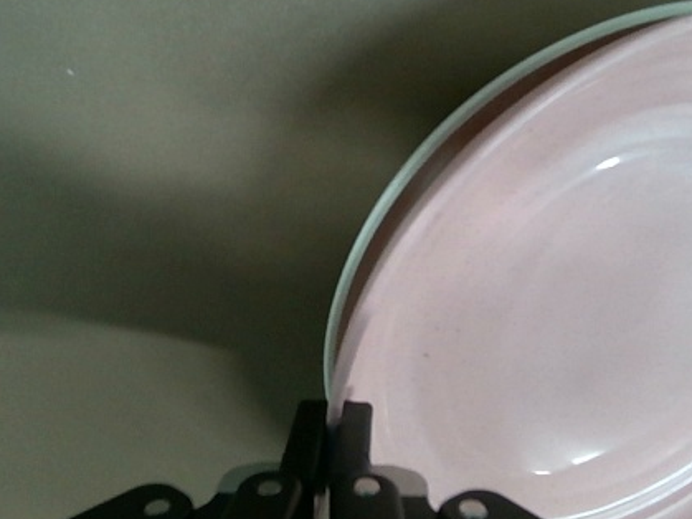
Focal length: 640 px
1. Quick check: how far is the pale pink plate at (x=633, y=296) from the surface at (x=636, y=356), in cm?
That's roughly 2.2 cm.
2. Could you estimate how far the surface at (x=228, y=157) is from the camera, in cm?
Close to 17.1 cm.
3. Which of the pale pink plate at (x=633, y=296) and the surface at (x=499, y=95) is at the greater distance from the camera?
The pale pink plate at (x=633, y=296) is further.
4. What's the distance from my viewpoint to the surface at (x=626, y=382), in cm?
It's about 19.5 cm away.
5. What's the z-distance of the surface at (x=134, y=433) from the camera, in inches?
8.4 in, roughly.
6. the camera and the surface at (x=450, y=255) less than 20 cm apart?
Yes
